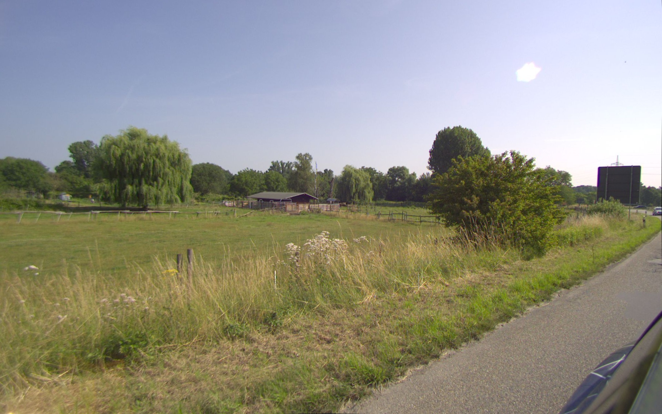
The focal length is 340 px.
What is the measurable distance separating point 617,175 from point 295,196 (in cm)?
5442

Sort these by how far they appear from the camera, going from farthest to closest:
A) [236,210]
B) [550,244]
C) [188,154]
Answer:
[236,210], [188,154], [550,244]

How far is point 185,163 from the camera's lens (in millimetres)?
59164

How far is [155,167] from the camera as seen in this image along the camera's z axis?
176 ft

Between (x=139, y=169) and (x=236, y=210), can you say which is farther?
(x=236, y=210)

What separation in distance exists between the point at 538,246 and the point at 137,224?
1497 inches

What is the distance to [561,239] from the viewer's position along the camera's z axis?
1295 centimetres

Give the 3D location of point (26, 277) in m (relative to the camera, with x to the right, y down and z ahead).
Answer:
(-10.76, 2.58, 12.26)

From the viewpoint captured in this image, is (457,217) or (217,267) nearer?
(457,217)

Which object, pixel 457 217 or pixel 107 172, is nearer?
pixel 457 217

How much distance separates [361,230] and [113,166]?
43206 mm

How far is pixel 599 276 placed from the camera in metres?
7.59

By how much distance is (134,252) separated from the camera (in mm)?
18867

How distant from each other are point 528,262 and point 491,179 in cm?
390

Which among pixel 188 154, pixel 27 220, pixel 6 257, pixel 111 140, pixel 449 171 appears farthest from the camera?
pixel 188 154

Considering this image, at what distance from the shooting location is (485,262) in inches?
349

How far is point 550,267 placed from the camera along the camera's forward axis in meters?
8.84

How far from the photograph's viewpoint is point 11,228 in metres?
30.1

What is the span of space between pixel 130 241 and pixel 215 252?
7.68 meters

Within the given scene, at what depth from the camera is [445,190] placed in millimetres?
13916

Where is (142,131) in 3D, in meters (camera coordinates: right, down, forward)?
(-30.06, -11.25, 55.79)

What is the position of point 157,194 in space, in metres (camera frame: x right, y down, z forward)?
(-26.28, -1.32, 53.31)

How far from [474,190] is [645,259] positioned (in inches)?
199
